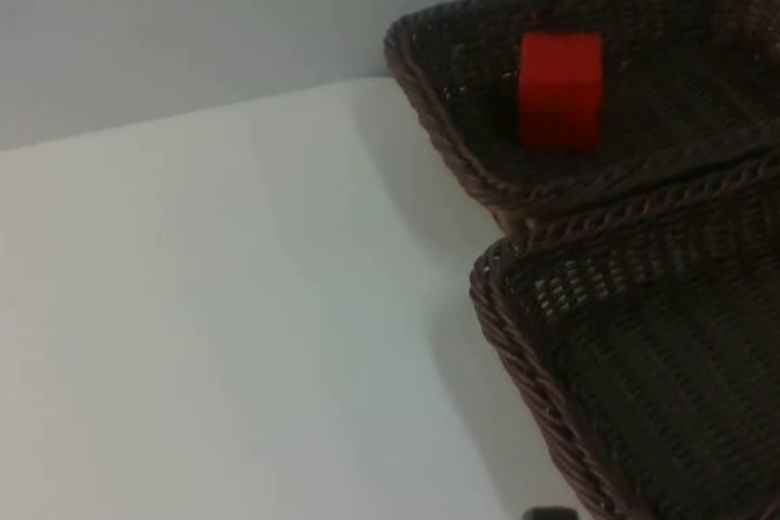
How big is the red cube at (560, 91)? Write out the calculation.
Actual span ≈ 6.9 cm
Opposite edges: (560, 33), (560, 149)
Apparent span = 149 − 33 = 116 px
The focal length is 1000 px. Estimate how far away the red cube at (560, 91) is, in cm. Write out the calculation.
Distance from the camera = focal length × actual span / apparent span = 1000 × 6.9 / 116 = 59.5 cm
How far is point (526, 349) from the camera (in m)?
0.46
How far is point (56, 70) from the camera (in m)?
0.62
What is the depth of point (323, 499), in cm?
48.4
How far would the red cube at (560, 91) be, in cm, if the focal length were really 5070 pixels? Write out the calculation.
Distance from the camera = focal length × actual span / apparent span = 5070 × 6.9 / 116 = 301.6 cm
